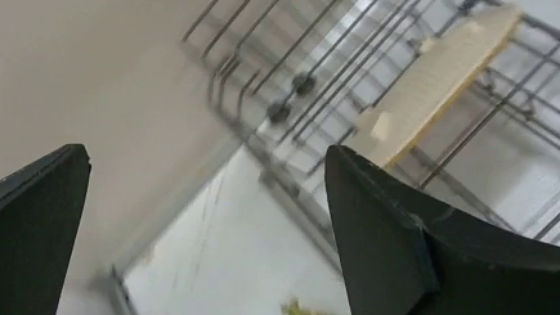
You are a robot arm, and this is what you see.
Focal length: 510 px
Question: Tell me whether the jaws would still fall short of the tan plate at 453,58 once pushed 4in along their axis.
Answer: yes

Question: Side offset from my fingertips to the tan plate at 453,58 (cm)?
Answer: right: 18.8cm

